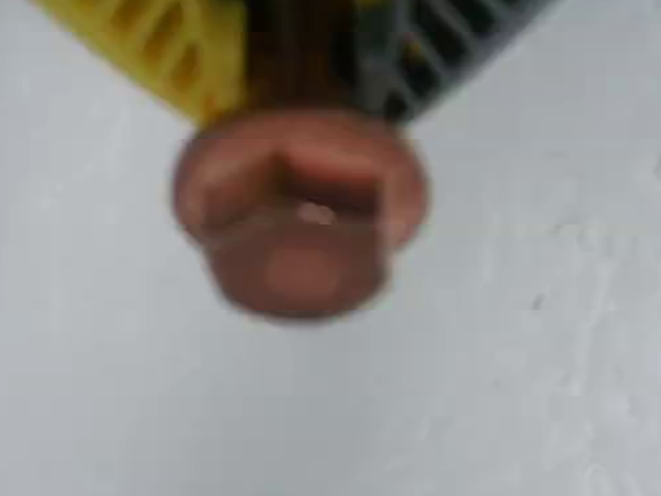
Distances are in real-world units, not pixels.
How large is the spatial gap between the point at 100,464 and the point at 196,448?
35 millimetres

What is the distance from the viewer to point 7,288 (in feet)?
0.724

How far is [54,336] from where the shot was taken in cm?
22.4

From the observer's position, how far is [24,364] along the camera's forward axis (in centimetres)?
21.9

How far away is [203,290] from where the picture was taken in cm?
24.6

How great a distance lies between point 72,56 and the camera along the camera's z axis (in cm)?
24.4

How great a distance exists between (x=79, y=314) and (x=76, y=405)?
0.034 meters

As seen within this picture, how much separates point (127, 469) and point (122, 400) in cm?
2.6

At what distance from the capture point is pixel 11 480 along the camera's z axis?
0.211 m

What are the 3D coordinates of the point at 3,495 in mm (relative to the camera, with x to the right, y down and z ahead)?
(-115, 87, 210)

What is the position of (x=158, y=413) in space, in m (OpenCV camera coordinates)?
(-0.066, 0.064, 0.232)

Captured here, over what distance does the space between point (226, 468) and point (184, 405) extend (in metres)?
0.030

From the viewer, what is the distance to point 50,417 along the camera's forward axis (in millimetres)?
219

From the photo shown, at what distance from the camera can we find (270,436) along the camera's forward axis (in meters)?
0.245
